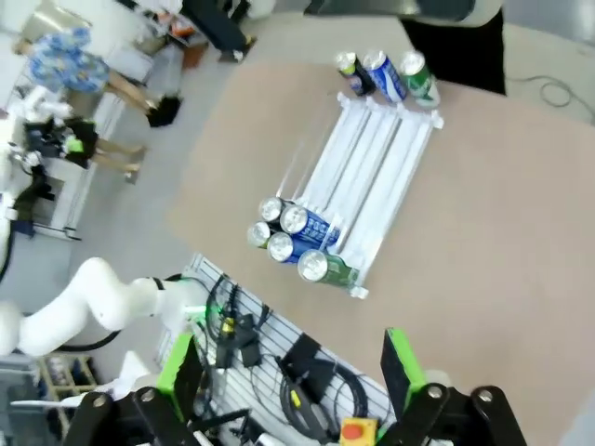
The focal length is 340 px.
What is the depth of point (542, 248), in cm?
46.0
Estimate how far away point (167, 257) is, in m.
2.482
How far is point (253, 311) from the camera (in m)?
0.948
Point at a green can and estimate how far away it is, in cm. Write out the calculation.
Location: (319, 267)
Edge pixels: (325, 282), (330, 255)
Size in pixels = √((330 - 325)² + (282 - 255)²) = 27 px
Physical size ≈ 4.4 cm
Depth = focal length · physical size / size in pixels = 340 · 4.4 / 27 = 55.4 cm
